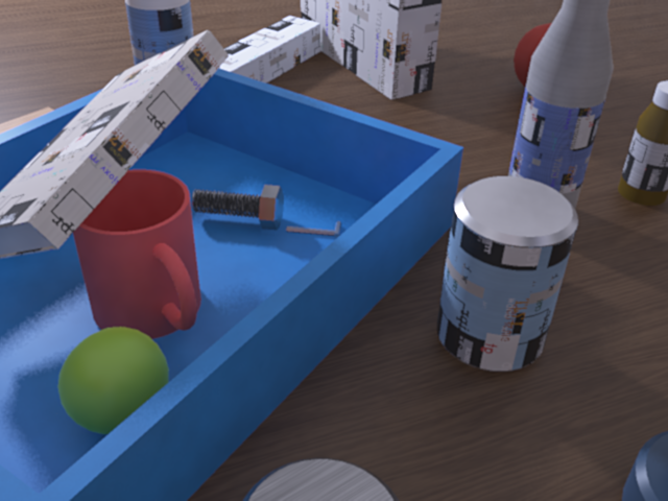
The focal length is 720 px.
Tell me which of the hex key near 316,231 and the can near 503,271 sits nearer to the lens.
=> The can.
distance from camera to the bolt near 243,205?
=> 586 millimetres.
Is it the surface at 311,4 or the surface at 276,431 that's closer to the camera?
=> The surface at 276,431.
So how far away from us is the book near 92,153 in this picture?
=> 418 millimetres.
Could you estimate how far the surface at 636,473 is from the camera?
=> 379 millimetres.
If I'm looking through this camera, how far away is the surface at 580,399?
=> 460 millimetres.
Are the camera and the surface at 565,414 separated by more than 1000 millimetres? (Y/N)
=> N.
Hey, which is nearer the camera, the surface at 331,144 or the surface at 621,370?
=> The surface at 621,370.
